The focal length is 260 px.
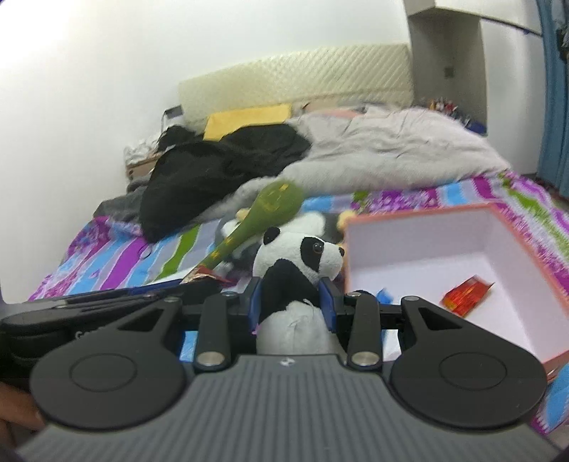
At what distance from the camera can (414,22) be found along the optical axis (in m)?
1.406

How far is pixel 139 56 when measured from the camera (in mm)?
1710

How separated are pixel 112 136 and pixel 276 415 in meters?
2.144

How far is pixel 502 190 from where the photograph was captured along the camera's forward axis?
616 mm

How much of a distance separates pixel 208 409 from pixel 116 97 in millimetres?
2243

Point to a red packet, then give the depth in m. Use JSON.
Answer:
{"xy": [468, 295], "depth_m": 0.364}

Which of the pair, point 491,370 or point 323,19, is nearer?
point 491,370

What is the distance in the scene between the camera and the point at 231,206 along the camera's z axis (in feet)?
2.472

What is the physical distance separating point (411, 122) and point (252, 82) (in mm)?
1218

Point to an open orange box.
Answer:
[524, 247]

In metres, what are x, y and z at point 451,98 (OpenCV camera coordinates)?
(1.313, -0.986, 1.680)

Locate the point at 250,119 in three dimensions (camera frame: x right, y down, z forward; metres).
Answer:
(-0.271, -0.707, 1.758)

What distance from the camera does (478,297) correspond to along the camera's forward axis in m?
0.352

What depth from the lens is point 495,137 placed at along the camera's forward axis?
1.419 m

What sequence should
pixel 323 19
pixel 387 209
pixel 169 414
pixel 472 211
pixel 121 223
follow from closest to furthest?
1. pixel 169 414
2. pixel 472 211
3. pixel 387 209
4. pixel 121 223
5. pixel 323 19

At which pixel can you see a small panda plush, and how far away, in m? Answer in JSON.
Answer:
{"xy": [299, 263], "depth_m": 0.144}

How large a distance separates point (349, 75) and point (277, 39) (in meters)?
0.612

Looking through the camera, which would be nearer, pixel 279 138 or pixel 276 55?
pixel 279 138

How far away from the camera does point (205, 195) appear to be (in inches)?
28.93

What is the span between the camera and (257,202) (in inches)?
20.99
